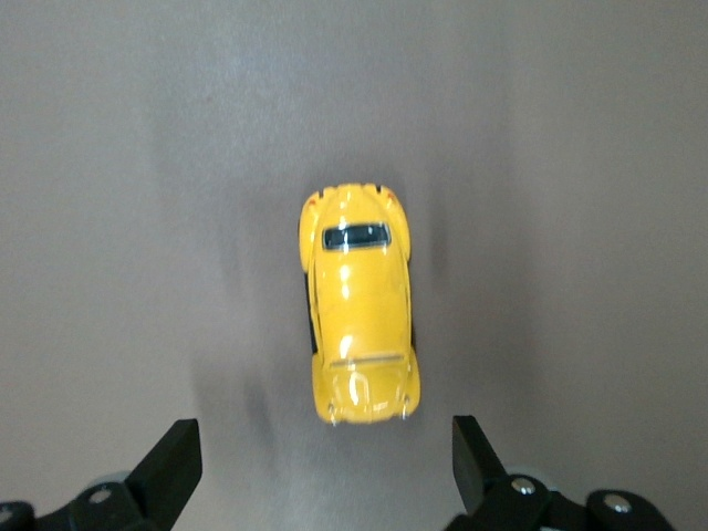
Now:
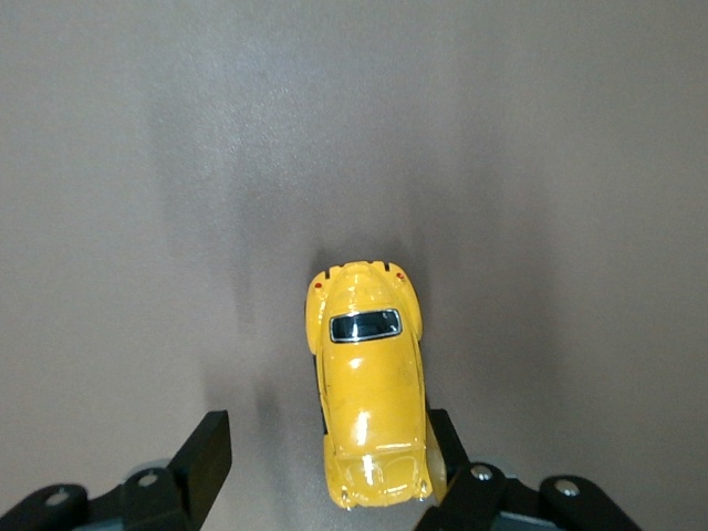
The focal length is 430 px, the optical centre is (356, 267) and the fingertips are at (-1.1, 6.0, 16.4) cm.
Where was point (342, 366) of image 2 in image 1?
[332, 273]
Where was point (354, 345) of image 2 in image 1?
[344, 253]
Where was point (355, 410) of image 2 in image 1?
[343, 315]
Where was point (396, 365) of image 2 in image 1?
[384, 273]
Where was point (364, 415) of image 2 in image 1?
[352, 320]
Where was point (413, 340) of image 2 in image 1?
[401, 257]
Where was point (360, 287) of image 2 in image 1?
[352, 201]
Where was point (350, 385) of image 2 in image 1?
[339, 290]
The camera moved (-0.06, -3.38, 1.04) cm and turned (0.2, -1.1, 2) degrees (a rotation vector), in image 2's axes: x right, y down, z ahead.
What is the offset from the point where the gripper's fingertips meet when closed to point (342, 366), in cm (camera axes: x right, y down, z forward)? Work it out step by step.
Match in image 1: (332, 273)
Lens distortion: small
Without the rotation = (332, 273) rotated by (-0.2, 1.1, -2) degrees = (341, 275)
Parallax in y = 275 − 366 = -91 px
Pixels from centre = 275 − 267 = 8 px
Depth = (focal length × move down − pixels from centre × move ahead) / parallax = (430 × (-3.38) − 8 × 1.04) / (-91) = (-1453.4 − 8.32) / (-91) = -1461.72 / (-91) = 16.1 cm
Right of the camera = (x − centre x) × depth / focal length = (342 − 356) × 16.1 / 430 = -0.5 cm
Down from the camera = (y − centre y) × depth / focal length = (366 − 267) × 16.1 / 430 = 3.7 cm
From the fingertips = (right, down, depth) − fingertips = (-0.5, 3.7, 16.1) − (-1.1, 6.0, 16.4) = (0.6, -2.3, -0.3) cm
Between the fingers? no
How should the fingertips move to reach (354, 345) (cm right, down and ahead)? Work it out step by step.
Match in image 1: (344, 253)
Lens distortion: small
Without the rotation = (344, 253) rotated by (-0.2, 1.1, -2) degrees = (352, 255)
Parallax in y = 255 − 345 = -90 px
Pixels from centre = 255 − 267 = -12 px
Depth = (focal length × move down − pixels from centre × move ahead) / parallax = (430 × (-3.38) − (-12) × 1.04) / (-90) = (-1453.4 − (-12.48)) / (-90) = -1440.92 / (-90) = 16.0 cm
Right of the camera = (x − centre x) × depth / focal length = (354 − 356) × 16.0 / 430 = -0.1 cm
Down from the camera = (y − centre y) × depth / focal length = (345 − 267) × 16.0 / 430 = 2.9 cm
From the fingertips = (right, down, depth) − fingertips = (-0.1, 2.9, 16.0) − (-1.1, 6.0, 16.4) = (1.0, -3.1, -0.4) cm
Between the fingers? no
